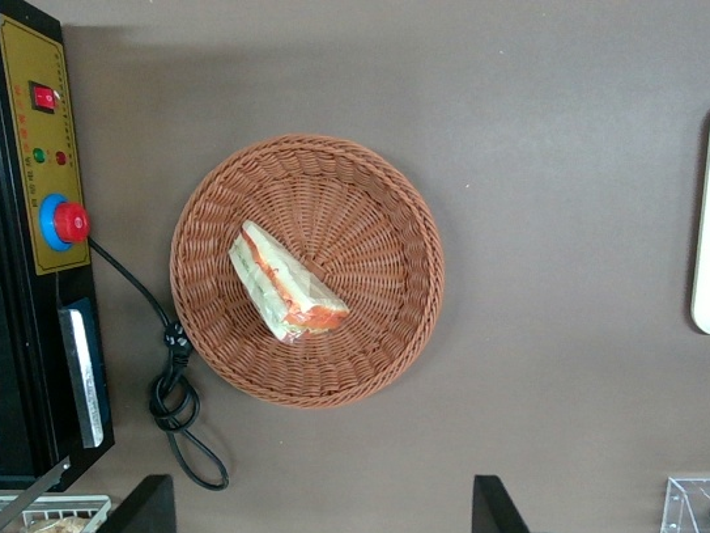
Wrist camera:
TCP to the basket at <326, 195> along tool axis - 420 millimeters
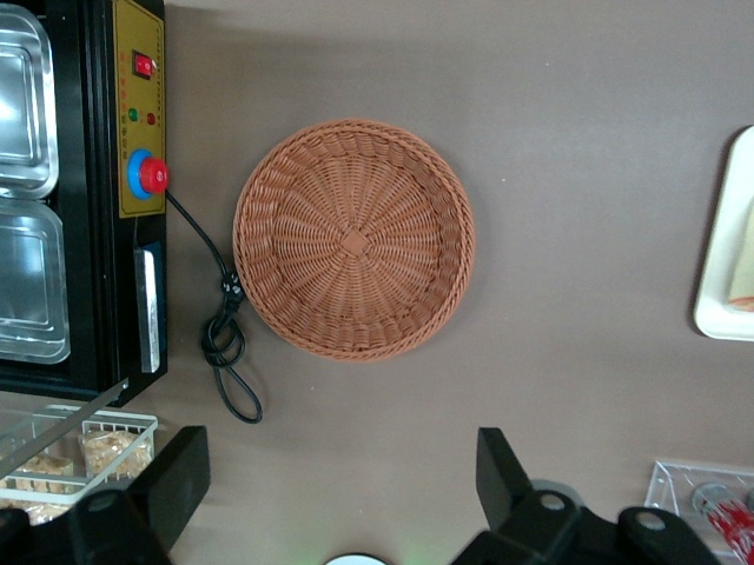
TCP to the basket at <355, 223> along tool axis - 434 millimeters
